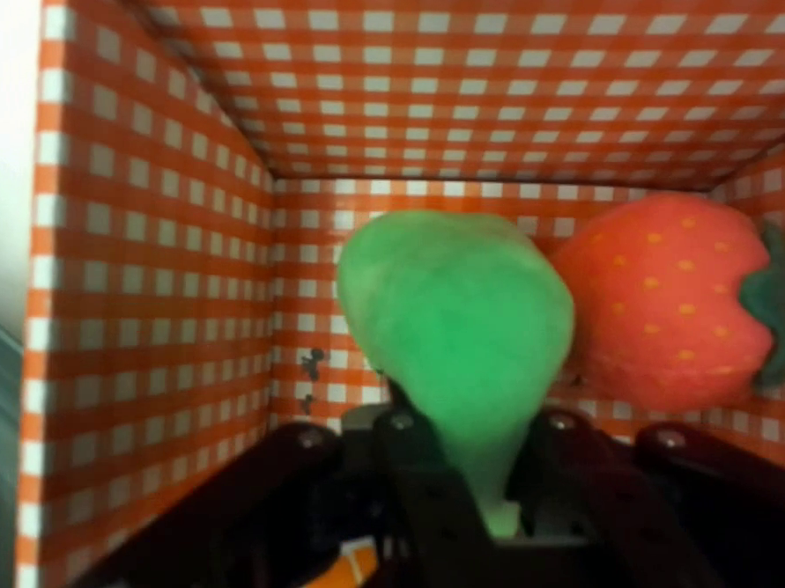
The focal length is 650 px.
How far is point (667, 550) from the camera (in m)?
0.085
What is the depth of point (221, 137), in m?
0.159
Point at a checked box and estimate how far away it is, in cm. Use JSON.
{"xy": [144, 346], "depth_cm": 13.6}
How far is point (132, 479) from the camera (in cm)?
13.5
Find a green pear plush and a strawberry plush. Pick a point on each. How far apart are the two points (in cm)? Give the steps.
Green pear plush: at (461, 300), depth: about 13.1 cm
Strawberry plush: at (671, 310), depth: about 14.4 cm
Offset in the image plane: about 5.0 cm
Depth offset = 14.4 - 13.1 = 1.3 cm
Total distance = sqrt(offset in the image plane^2 + depth offset^2) = sqrt(5.0^2 + 1.3^2) = 5.2 cm
